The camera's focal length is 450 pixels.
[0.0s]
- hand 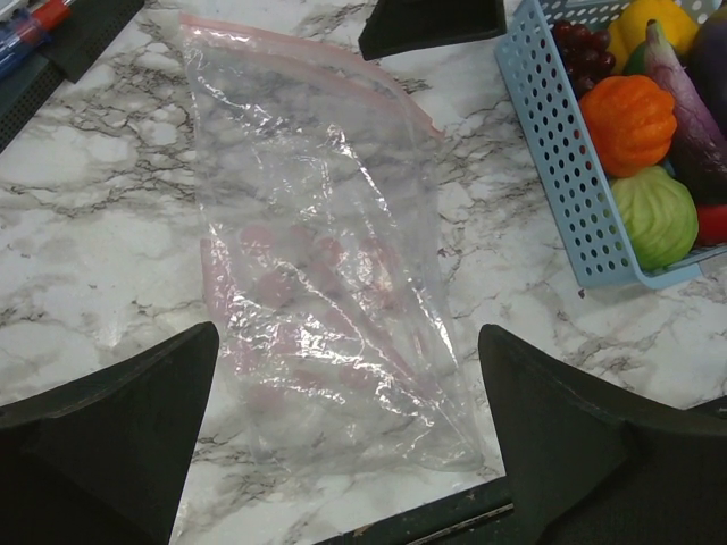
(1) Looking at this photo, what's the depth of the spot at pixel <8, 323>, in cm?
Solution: 33.1 cm
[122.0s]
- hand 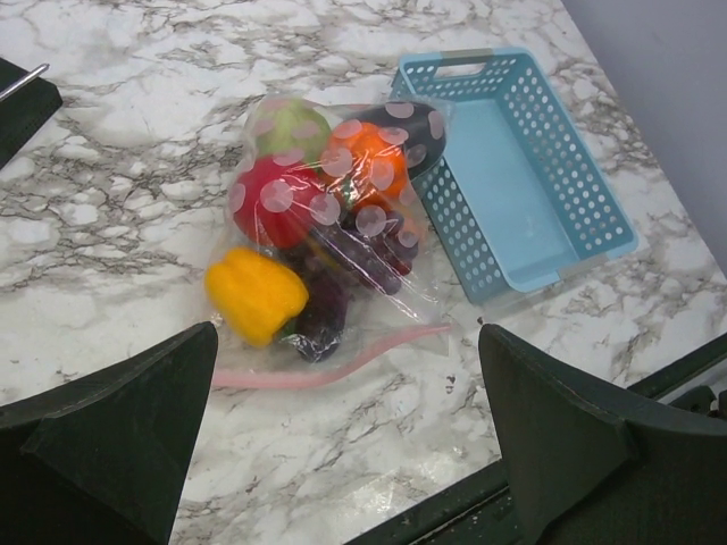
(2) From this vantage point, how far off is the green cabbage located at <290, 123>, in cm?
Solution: 39.8 cm
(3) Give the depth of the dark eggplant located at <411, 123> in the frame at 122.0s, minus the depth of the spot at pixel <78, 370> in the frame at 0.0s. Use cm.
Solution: 5.7 cm
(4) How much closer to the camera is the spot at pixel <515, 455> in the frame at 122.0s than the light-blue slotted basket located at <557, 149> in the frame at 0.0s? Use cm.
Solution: 30.5 cm
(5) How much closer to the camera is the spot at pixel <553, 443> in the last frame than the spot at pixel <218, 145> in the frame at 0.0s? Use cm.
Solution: 29.7 cm
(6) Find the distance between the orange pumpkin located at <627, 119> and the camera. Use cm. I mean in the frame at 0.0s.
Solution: 35.1 cm
